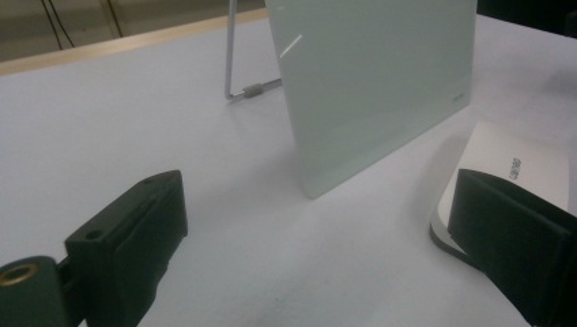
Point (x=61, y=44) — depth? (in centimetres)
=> 112.8
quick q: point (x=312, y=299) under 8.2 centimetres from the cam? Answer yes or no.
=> No.
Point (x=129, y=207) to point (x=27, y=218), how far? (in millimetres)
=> 176
